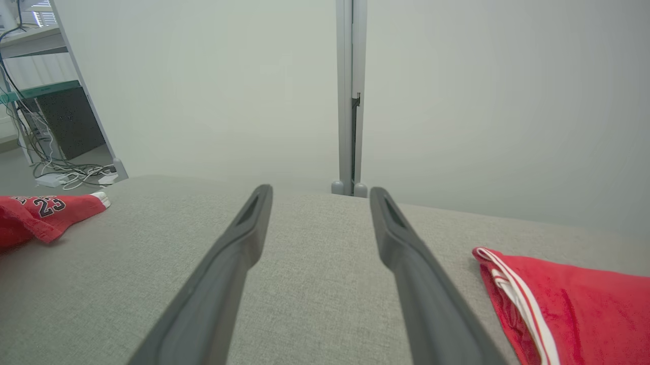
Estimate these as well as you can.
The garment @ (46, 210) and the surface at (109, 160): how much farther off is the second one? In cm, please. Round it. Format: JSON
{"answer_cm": 124}
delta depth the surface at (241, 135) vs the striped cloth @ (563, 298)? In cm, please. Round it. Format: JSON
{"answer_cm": 58}
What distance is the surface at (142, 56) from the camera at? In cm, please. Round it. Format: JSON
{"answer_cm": 78}
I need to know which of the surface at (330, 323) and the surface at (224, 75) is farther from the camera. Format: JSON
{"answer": "surface at (224, 75)"}
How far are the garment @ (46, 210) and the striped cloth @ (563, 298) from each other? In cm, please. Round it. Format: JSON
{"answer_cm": 66}
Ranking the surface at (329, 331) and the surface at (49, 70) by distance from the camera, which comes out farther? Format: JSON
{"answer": "surface at (49, 70)"}
